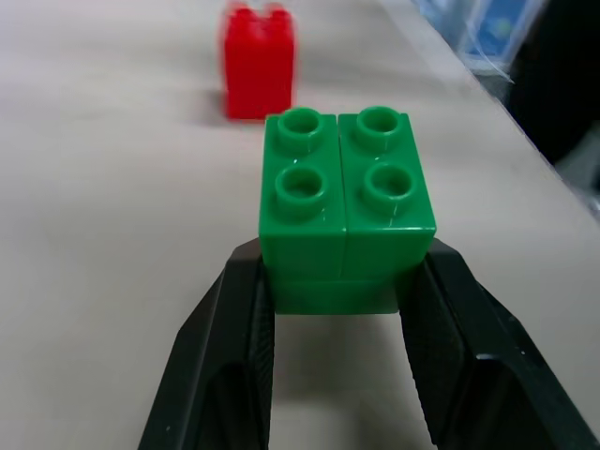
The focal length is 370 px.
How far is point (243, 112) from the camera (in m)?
0.168
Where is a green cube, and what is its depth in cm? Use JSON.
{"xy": [303, 216], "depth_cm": 7.0}
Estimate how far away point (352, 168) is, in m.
0.078
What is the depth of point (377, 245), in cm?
7.1
